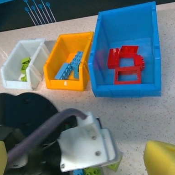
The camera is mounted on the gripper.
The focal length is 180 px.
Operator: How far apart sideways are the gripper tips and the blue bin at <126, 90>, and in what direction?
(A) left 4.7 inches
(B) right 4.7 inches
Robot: (B) right 4.7 inches
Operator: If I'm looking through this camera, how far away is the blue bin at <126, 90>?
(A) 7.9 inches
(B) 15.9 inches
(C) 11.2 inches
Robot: (B) 15.9 inches
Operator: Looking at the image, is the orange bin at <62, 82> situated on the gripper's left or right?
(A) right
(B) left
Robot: (B) left
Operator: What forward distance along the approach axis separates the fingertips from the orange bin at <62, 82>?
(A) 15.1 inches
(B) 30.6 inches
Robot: (A) 15.1 inches
